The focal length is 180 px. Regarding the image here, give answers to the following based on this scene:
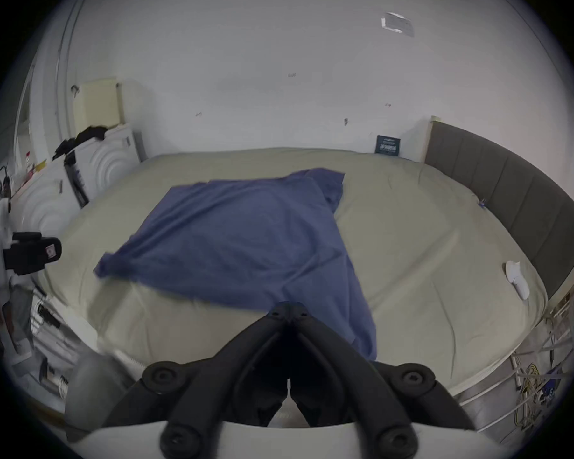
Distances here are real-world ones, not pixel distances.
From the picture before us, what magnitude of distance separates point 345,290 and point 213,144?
1.26m

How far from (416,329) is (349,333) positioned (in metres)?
0.12

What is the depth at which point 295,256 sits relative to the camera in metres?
0.34

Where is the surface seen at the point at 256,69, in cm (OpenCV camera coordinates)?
(-19.2, -95.5, 79.2)

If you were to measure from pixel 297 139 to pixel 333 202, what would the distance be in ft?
2.51

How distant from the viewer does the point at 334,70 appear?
2.495ft

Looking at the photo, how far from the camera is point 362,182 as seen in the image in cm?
60.7

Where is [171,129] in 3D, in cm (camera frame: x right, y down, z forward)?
(-88.0, -74.5, 104.7)

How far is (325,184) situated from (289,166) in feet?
0.88

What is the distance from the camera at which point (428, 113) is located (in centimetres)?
79.4

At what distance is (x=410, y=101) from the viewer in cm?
78.5

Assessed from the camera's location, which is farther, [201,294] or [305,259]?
[305,259]

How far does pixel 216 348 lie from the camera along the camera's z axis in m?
0.21

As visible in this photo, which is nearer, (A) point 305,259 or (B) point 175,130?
(A) point 305,259

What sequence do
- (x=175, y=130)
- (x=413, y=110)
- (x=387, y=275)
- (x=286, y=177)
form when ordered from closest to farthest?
(x=387, y=275) < (x=286, y=177) < (x=413, y=110) < (x=175, y=130)

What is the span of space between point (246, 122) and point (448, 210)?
3.839 ft

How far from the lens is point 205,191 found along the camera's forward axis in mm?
533

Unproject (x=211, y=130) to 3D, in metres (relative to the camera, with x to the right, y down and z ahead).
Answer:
(-0.524, -0.673, 1.055)

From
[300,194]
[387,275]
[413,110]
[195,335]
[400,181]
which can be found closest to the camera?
[195,335]

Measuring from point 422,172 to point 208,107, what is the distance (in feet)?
4.42

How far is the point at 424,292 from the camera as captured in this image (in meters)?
0.26

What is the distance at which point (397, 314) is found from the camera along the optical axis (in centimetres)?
23.9

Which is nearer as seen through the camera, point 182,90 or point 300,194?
point 300,194
